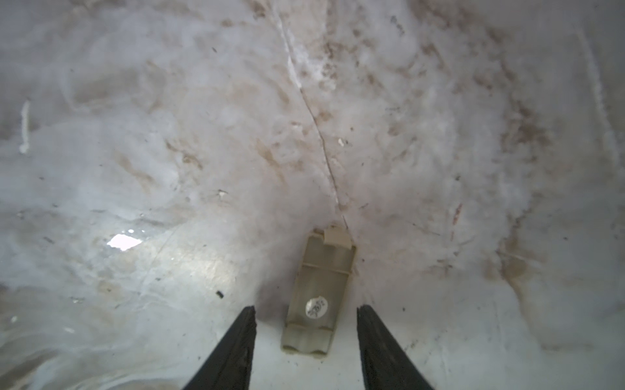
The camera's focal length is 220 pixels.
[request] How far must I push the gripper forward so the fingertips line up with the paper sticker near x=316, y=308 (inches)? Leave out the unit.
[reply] 0.2
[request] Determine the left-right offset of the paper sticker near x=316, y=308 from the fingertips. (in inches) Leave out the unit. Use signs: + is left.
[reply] -0.2
